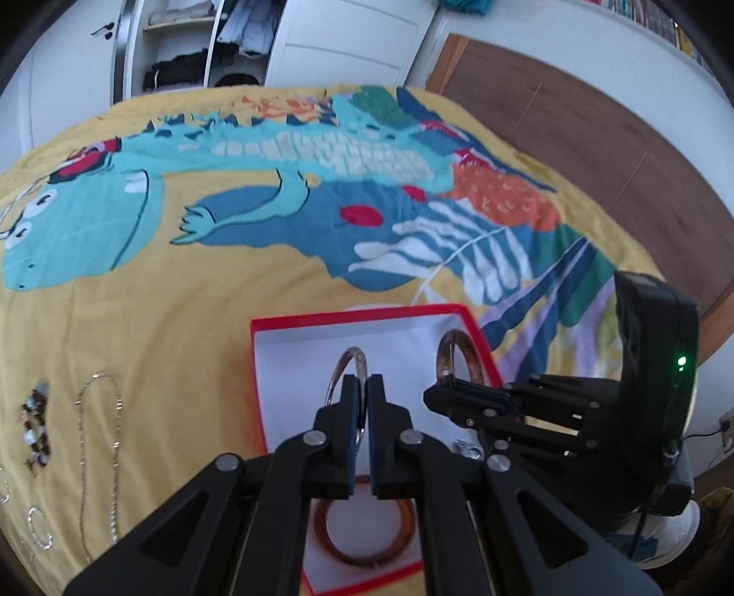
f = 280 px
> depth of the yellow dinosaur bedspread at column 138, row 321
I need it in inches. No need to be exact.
It's about 8 inches away.
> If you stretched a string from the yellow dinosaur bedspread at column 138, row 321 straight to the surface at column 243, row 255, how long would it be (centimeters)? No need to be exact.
I'd say 13 centimeters.
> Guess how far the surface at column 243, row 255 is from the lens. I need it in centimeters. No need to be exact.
27 centimeters, roughly.
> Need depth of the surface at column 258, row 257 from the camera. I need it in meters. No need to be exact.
Approximately 0.27 meters.
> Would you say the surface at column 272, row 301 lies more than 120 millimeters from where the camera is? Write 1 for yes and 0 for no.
1
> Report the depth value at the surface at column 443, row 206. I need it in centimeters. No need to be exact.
Its depth is about 46 centimeters.
